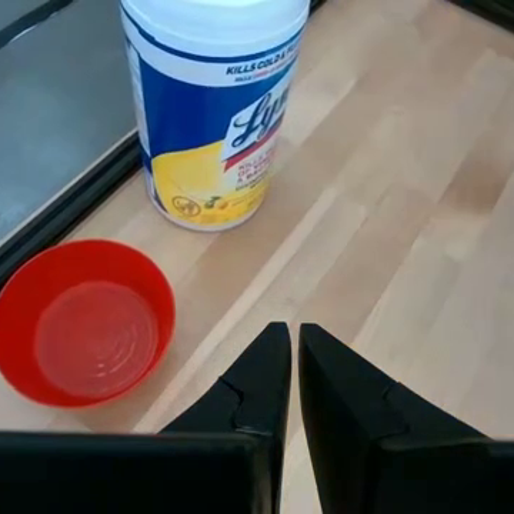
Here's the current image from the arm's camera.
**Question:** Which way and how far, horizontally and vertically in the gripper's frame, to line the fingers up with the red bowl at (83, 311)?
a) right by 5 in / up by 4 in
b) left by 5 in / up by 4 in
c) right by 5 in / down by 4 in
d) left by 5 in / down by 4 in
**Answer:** d

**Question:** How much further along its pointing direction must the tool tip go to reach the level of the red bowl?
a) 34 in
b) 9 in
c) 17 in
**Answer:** b

